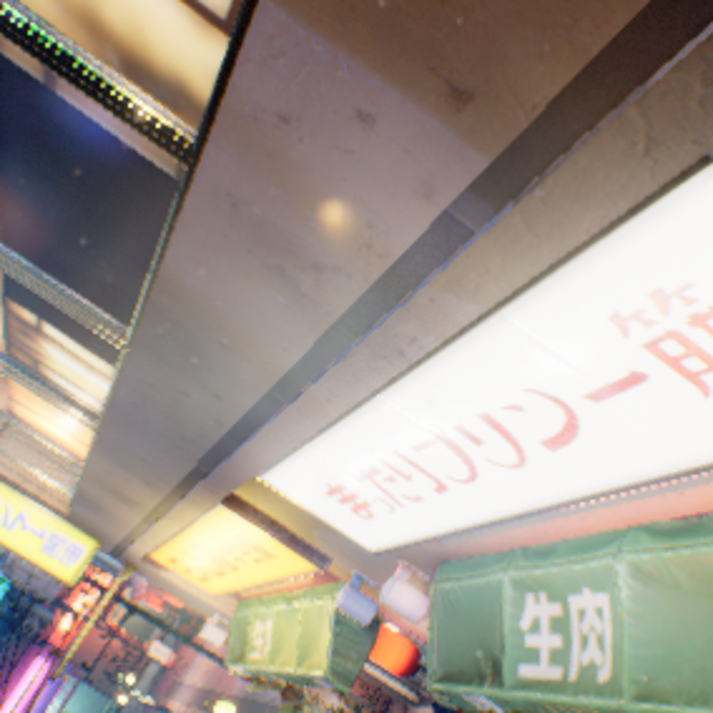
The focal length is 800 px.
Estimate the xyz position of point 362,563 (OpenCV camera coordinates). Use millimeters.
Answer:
(73, 2199, 8429)

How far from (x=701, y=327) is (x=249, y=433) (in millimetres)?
3717

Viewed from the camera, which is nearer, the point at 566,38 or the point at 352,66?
the point at 566,38

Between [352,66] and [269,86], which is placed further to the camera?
[269,86]

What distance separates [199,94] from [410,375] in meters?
1.85

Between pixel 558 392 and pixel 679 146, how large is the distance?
1705 millimetres

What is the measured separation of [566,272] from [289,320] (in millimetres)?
1657

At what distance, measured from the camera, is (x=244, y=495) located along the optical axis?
8504mm

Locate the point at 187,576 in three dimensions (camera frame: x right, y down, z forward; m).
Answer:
(-2.84, 3.71, 13.45)

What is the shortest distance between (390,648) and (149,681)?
35.1 meters

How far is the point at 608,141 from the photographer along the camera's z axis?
2453 mm

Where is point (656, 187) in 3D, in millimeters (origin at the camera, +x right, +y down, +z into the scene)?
(934, -523, 2499)

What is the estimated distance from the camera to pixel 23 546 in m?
13.6

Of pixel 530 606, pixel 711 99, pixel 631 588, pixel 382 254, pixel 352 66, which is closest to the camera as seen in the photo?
pixel 711 99

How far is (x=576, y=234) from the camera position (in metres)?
2.82

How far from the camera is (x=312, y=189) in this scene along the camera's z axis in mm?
3340

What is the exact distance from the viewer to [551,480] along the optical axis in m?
4.60

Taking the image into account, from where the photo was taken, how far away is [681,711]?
13.5 feet

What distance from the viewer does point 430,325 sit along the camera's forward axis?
3.71m

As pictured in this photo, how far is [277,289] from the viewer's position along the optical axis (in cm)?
413

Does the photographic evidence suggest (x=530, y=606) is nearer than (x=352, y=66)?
No

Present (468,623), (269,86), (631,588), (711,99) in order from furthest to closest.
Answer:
1. (468,623)
2. (631,588)
3. (269,86)
4. (711,99)

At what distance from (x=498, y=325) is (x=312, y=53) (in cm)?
150
